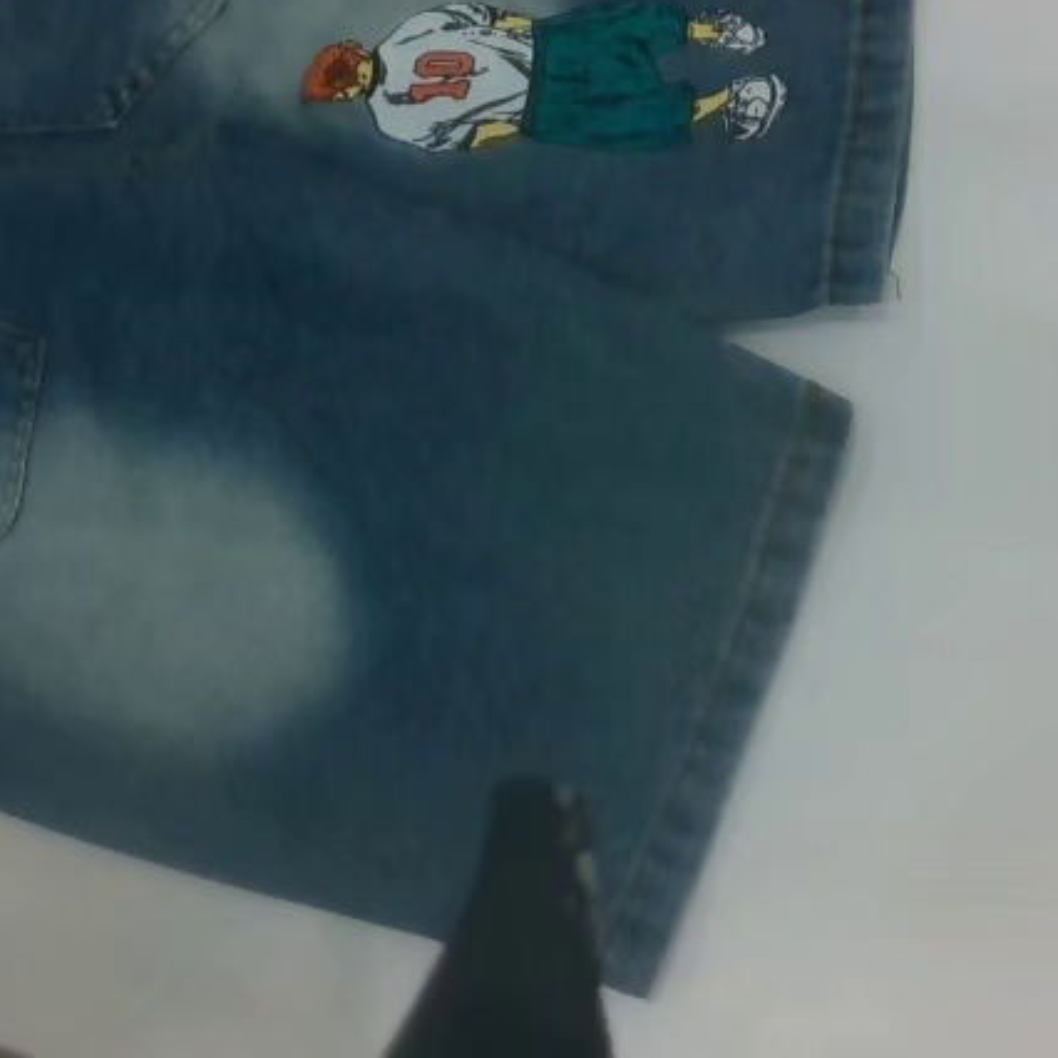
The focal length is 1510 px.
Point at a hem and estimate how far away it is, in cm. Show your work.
Pixel: (644, 915)
Edges: (616, 986), (841, 399)
Size in the image = sqrt((841 - 616)^2 + (986 - 399)^2) = 629 px
Real size: about 18.4 cm
Distance = focal length * real size / size in the image = 1510 * 18.4 / 629 = 44.2 cm
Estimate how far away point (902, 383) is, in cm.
45.6
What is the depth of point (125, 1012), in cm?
44.3
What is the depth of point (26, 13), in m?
0.60
